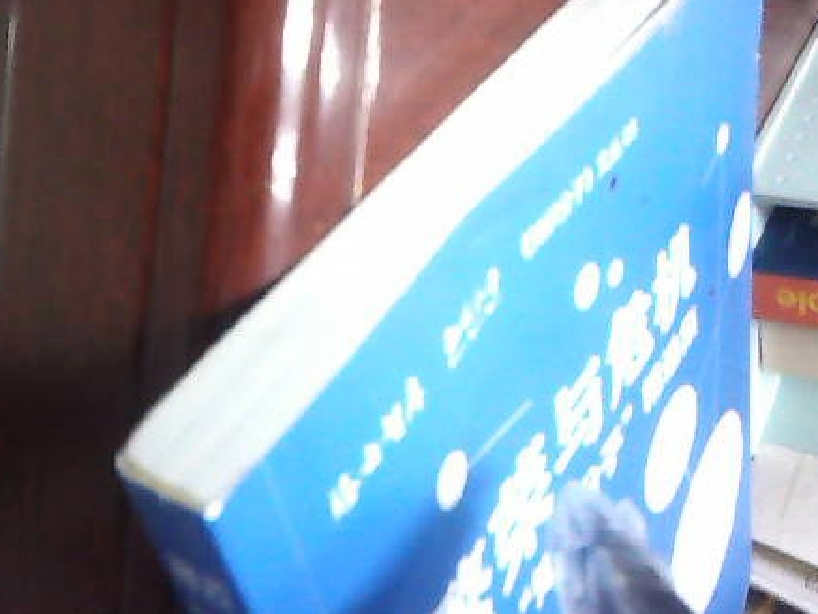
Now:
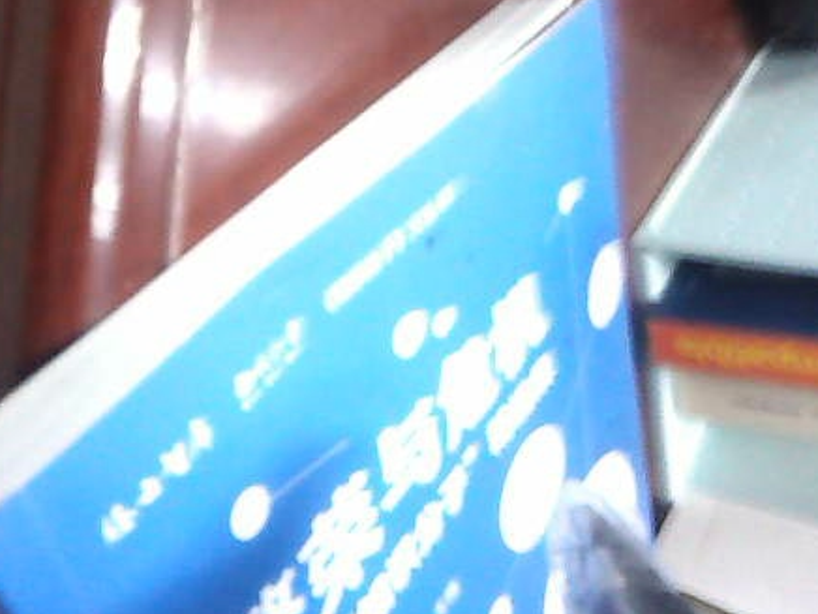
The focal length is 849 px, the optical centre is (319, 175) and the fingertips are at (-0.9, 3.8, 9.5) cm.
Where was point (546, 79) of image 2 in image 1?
[710, 16]
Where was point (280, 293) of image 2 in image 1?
[485, 237]
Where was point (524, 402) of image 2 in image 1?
[672, 359]
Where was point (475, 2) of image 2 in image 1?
out of view
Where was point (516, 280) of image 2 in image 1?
[676, 230]
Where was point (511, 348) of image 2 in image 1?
[666, 301]
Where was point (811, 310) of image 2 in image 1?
out of view
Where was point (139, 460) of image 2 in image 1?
[363, 425]
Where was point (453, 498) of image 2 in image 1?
[610, 460]
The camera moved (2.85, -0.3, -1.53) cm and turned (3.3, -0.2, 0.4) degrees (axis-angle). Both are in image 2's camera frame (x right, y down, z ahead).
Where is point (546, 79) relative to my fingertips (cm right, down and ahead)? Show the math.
In image 1: (710, 16)
Lens distortion: small
With the camera's turn undone = (710, 16) rotated by (-3.3, 0.2, -0.4) degrees = (709, 63)
Parallax in x = 709 − 546 = 163 px
Pixels from centre = 709 − 319 = 390 px
Depth = (focal length × move right − pixels from centre × move ahead) / parallax = (849 × 2.85 − 390 × (-1.53)) / 163 = (2419.65 − (-596.7)) / 163 = 3016.35 / 163 = 18.5 cm
Right of the camera = (x − centre x) × depth / focal length = (546 − 319) × 18.5 / 849 = 4.9 cm
Down from the camera = (y − centre y) × depth / focal length = (79 − 175) × 18.5 / 849 = -2.1 cm
From the fingertips = (right, down, depth) − fingertips = (4.9, -2.1, 18.5) − (-0.9, 3.8, 9.5) = (5.8, -5.9, 9.0) cm
Would closing now pinch that exact spot? no
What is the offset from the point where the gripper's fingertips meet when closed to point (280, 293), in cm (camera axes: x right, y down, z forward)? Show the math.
In image 1: (485, 237)
Lens distortion: small
With the camera's turn undone = (485, 237) rotated by (-3.3, 0.2, -0.4) degrees = (490, 285)
Parallax in x = 490 − 280 = 210 px
Pixels from centre = 490 − 319 = 171 px
Depth = (focal length × move right − pixels from centre × move ahead) / parallax = (849 × 2.85 − 171 × (-1.53)) / 210 = (2419.65 − (-261.63)) / 210 = 2681.28 / 210 = 12.8 cm
Right of the camera = (x − centre x) × depth / focal length = (280 − 319) × 12.8 / 849 = -0.6 cm
Down from the camera = (y − centre y) × depth / focal length = (293 − 175) × 12.8 / 849 = 1.8 cm
From the fingertips = (right, down, depth) − fingertips = (-0.6, 1.8, 12.8) − (-0.9, 3.8, 9.5) = (0.3, -2.0, 3.3) cm
Would closing now pinch that exact spot? no
